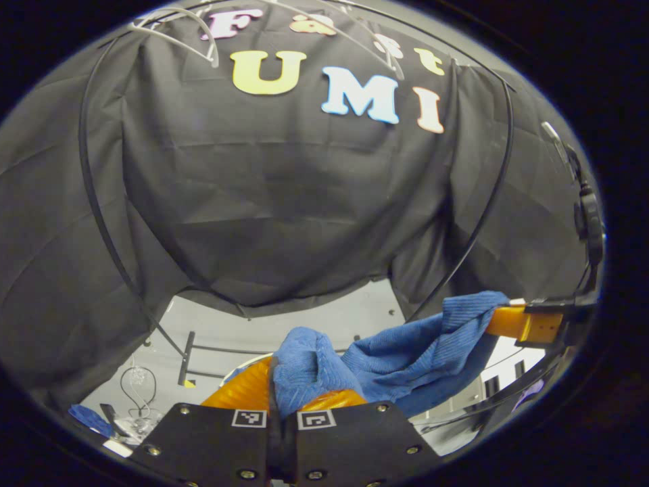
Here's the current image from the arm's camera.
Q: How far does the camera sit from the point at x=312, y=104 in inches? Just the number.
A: 28.8
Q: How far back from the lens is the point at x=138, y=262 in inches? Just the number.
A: 27.9
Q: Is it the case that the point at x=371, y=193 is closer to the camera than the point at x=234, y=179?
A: No.
